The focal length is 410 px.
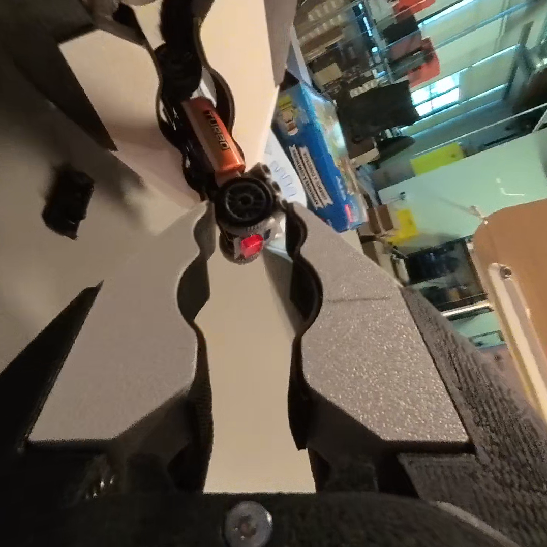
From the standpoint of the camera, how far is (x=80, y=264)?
15.0 cm

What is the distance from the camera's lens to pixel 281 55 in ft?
0.478

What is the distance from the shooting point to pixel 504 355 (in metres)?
3.758

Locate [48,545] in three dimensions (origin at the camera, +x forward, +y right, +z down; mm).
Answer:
(50, -27, 32)

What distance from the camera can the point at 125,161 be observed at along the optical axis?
5.98 inches

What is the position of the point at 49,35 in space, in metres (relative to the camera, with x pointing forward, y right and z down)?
(0.111, -0.067, -0.071)

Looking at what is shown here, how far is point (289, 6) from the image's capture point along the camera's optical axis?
13.4 centimetres

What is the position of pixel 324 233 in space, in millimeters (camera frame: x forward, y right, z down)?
(115, 13, -13)

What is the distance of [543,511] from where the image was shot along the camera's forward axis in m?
0.060

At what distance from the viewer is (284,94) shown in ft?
1.326

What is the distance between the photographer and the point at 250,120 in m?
0.159

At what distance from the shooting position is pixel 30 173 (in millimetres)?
139
